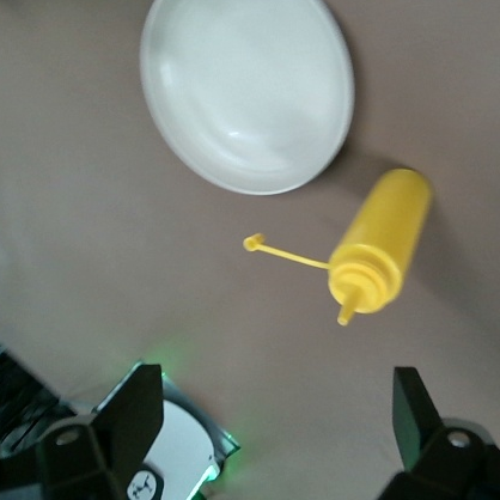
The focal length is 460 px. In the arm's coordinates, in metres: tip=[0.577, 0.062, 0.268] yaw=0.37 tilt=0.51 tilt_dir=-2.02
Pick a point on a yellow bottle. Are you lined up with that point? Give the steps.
Yellow bottle: at (379, 244)
Spot straight below the gripper: (415, 153)
Error right in the picture: about 0.001 m
Error up in the picture: about -0.022 m
Picture right, in the arm's axes = (cos(yaw), sin(yaw)) = (cos(0.37), sin(0.37)) = (0.932, 0.362)
Picture up, in the arm's axes = (-sin(yaw), cos(yaw)) = (-0.362, 0.932)
Move = error right * picture right + error up * picture up = 0.001 * (0.932, 0.362) + (-0.022) * (-0.362, 0.932) = (0.009, -0.020) m
Goal = tip + move = (0.577, 0.062) + (0.009, -0.020) = (0.586, 0.042) m
Length of the move = sqrt(0.009^2 + (-0.020)^2) = 0.022 m
Lined up (within 0.02 m)? 0.022 >= 0.02, so no
